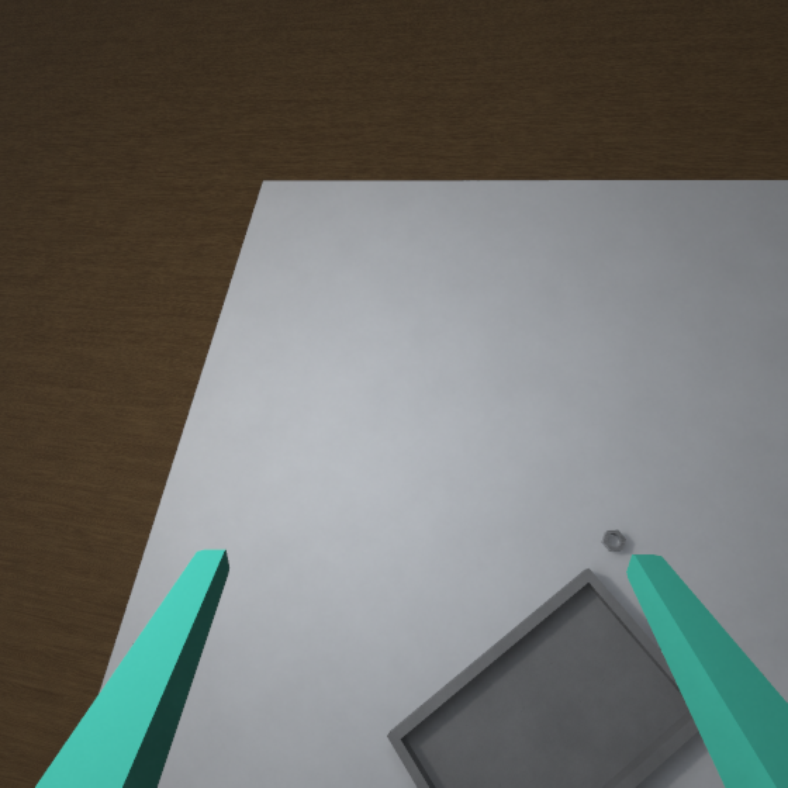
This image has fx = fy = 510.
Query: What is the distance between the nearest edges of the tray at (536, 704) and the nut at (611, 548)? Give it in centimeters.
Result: 2.5 cm
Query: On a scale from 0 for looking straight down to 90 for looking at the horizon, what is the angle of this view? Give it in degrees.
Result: 24 deg
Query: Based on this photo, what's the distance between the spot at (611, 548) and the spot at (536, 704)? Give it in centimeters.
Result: 13.6 cm
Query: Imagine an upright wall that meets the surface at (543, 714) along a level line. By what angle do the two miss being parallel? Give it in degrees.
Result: 90 deg
